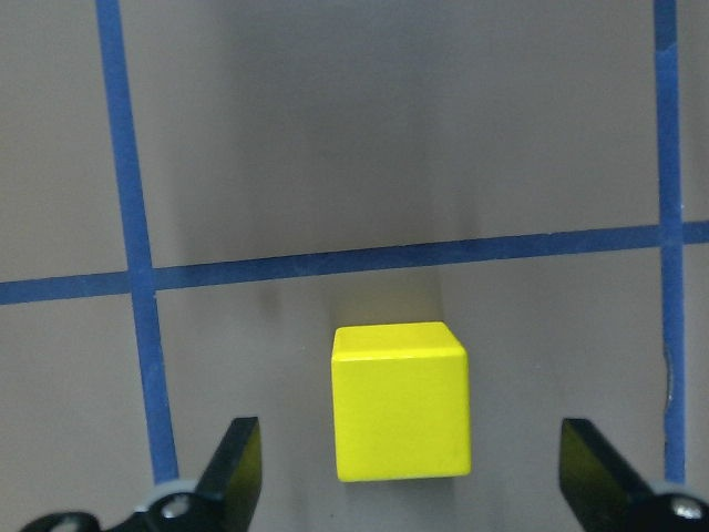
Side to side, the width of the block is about 49mm.
